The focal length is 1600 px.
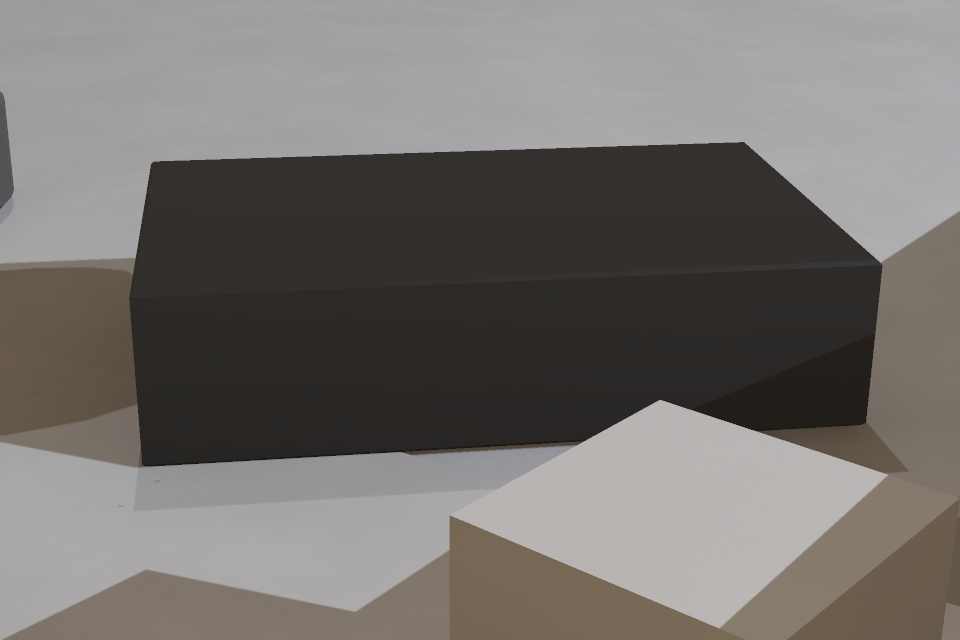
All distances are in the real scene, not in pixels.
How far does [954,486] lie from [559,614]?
142mm

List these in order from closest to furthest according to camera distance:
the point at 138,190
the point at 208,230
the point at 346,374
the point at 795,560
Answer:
1. the point at 795,560
2. the point at 346,374
3. the point at 208,230
4. the point at 138,190

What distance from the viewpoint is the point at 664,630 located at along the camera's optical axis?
6.99 inches

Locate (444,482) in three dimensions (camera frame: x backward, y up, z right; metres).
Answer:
(-0.302, -0.031, -0.007)

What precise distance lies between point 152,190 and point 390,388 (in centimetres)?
8.3

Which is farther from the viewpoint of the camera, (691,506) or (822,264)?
(822,264)

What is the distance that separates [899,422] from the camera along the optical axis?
1.087 ft

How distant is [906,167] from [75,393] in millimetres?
286

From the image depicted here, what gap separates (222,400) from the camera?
0.995ft

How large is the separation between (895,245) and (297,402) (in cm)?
20.2

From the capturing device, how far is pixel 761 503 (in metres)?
0.20

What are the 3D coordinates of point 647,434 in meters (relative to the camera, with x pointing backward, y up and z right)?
(-0.217, -0.016, 0.023)

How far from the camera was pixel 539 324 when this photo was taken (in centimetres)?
30.7

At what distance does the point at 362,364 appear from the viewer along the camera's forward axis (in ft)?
1.00

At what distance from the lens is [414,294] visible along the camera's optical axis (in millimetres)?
301

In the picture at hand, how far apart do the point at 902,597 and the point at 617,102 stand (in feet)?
1.34

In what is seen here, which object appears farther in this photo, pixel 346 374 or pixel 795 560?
pixel 346 374

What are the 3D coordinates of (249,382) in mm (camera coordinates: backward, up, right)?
(-303, -12, -44)

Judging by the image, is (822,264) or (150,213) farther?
(150,213)

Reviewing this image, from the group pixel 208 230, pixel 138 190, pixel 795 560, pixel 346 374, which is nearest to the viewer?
pixel 795 560

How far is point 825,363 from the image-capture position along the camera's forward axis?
1.047 feet

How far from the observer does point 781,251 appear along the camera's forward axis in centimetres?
31.8

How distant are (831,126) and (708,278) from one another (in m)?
0.27
